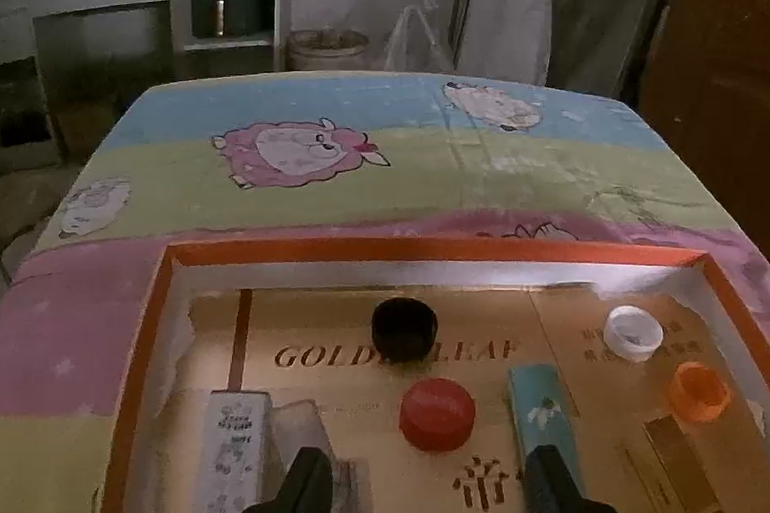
If you stuck a marker halfway between the white cap at pixel (630, 332) and the red Coca-Cola cap at pixel (435, 407), which side of the marker would the red Coca-Cola cap at pixel (435, 407) be on, right or left? left
Approaching the white cap at pixel (630, 332) to sweep it apart from the red Coca-Cola cap at pixel (435, 407): come at it from the right or left, in camera terms? left
If a scanner read this picture from top to bottom, which of the red Coca-Cola cap at pixel (435, 407) or the black cap at pixel (402, 320) would get scanned first? the black cap
